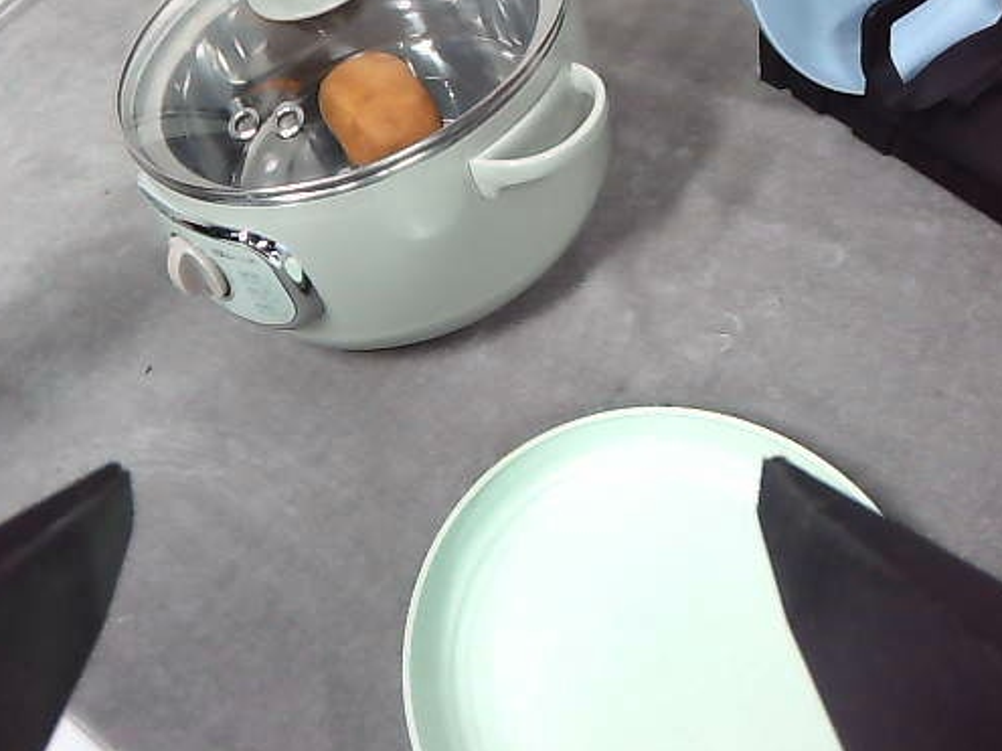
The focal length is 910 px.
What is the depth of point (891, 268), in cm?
44.8
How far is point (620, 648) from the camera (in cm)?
36.7
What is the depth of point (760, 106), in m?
0.538
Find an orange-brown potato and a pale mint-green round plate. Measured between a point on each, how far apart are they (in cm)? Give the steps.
Orange-brown potato: pixel (377, 106), depth ≈ 48.0 cm
Pale mint-green round plate: pixel (598, 616), depth ≈ 37.7 cm
Offset in the image plane ≈ 24.9 cm
Depth offset = 48.0 - 37.7 = 10.3 cm
Distance = sqrt(offset in the image plane^2 + depth offset^2) = sqrt(24.9^2 + 10.3^2) = 26.9 cm
